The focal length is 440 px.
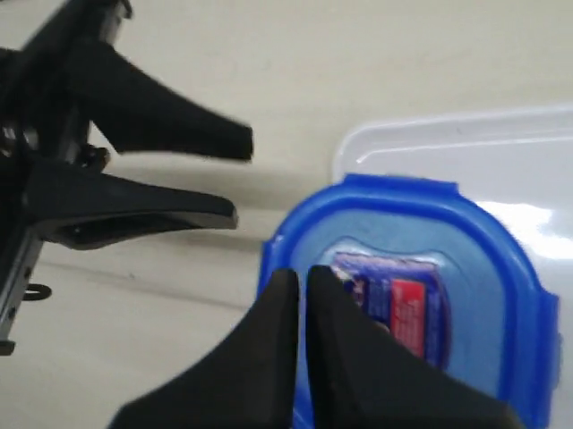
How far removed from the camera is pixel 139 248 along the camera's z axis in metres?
0.385

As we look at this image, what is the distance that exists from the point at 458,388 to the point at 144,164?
0.371 m

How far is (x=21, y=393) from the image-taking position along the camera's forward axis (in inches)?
16.10

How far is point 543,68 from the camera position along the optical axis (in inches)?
11.11

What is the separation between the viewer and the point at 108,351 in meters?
0.380

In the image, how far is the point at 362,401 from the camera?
2.23 inches

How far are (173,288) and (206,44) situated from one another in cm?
21.2

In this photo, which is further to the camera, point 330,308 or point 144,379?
point 144,379

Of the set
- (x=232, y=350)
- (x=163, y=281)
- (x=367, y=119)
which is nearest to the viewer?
(x=232, y=350)

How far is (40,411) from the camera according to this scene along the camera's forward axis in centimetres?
39.7

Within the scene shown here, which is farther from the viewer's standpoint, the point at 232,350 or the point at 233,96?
the point at 233,96

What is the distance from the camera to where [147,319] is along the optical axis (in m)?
0.371

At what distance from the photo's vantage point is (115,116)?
19.6 centimetres

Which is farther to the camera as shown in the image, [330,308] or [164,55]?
[164,55]

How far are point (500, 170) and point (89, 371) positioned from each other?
36.4cm

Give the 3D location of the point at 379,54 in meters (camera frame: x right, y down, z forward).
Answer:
(0.069, -0.105, 0.326)

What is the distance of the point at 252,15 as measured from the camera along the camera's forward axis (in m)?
0.374

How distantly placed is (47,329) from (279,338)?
407 millimetres

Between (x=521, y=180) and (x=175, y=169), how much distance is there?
0.265 m

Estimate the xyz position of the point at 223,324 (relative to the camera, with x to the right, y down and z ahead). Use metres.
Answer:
(-0.048, 0.100, 0.344)

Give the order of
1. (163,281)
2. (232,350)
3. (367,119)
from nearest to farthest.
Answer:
(232,350) < (367,119) < (163,281)

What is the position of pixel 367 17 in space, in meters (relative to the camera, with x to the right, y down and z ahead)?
(0.062, -0.135, 0.333)

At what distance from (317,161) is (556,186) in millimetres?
155
